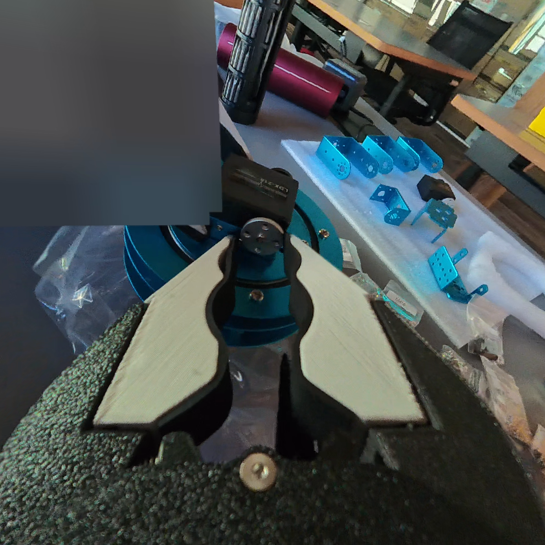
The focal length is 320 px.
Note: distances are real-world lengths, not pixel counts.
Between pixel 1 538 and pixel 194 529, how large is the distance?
3.0 centimetres

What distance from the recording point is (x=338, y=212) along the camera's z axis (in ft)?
1.170

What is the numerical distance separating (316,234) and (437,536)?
154 mm

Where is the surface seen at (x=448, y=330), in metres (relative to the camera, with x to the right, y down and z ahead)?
(0.156, 0.052, 0.289)

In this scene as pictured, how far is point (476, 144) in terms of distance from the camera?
1.108 m

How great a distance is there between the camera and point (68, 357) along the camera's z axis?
167 millimetres

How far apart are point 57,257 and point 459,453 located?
228mm

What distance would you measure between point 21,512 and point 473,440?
0.259ft

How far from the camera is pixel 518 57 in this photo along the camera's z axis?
128.59 inches

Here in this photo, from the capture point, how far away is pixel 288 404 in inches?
7.52

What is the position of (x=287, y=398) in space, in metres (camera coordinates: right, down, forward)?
(0.008, 0.077, 0.194)

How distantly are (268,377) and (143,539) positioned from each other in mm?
158

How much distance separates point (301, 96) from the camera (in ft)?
1.650

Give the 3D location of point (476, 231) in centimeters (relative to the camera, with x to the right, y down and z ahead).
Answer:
(27.7, -5.6, 44.0)

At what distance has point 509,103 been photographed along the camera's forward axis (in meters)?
3.357

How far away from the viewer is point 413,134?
3.262 meters

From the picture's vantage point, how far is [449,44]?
7.203 feet

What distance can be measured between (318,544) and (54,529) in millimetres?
37
